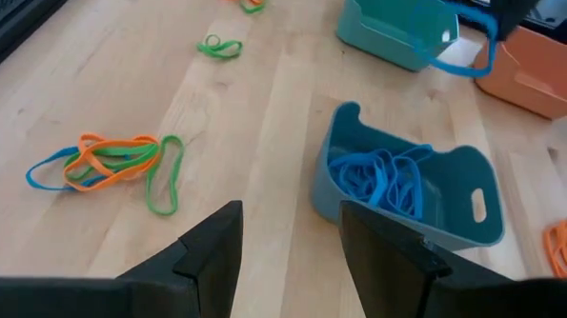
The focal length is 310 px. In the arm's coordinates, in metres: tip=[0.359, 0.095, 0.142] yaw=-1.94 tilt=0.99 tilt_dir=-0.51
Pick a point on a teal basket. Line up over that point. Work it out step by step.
Teal basket: at (457, 172)
Spot straight below the gripper: (235, 305)
Gap right in the picture ≈ 0.203 m
Gap up in the picture ≈ 0.120 m
Picture right, in the arm's axes = (cos(yaw), sin(yaw)) = (cos(-1.94), sin(-1.94)) = (-0.361, -0.933)
Picture up, in the arm's axes = (-sin(yaw), cos(yaw)) = (0.933, -0.361)
Move = gap right × picture right + gap up × picture up = 0.203 × (-0.361, -0.933) + 0.120 × (0.933, -0.361) = (0.039, -0.233) m
New position = tip + move = (0.359, 0.095) + (0.039, -0.233) = (0.398, -0.138) m
Length of the move = √(0.039² + (-0.233)²) = 0.236 m
Lined up before moving (within 0.02 m)? 0.236 ≥ 0.02, so no
